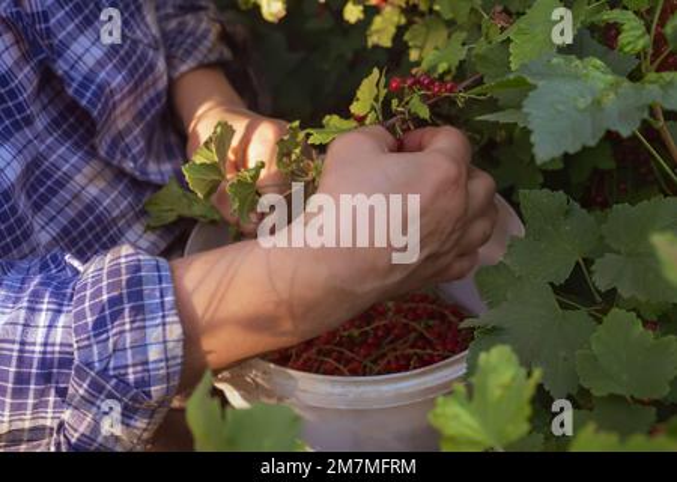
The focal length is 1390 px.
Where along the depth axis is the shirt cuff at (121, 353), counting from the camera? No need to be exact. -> 100 centimetres.
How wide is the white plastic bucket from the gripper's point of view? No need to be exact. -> 26 centimetres.
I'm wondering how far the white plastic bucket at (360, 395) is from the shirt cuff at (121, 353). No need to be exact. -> 19 centimetres.
